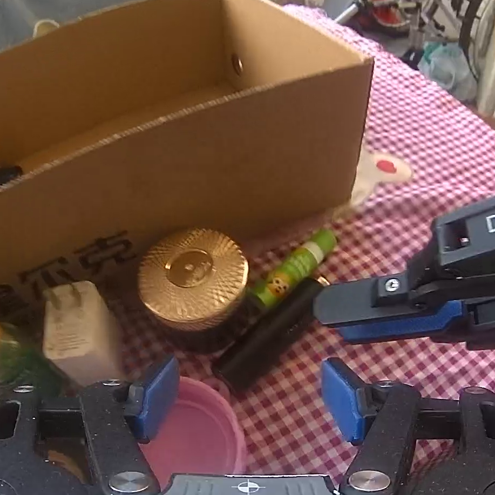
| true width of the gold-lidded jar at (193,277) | 5.4 centimeters |
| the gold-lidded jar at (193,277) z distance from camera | 19.8 centimeters |
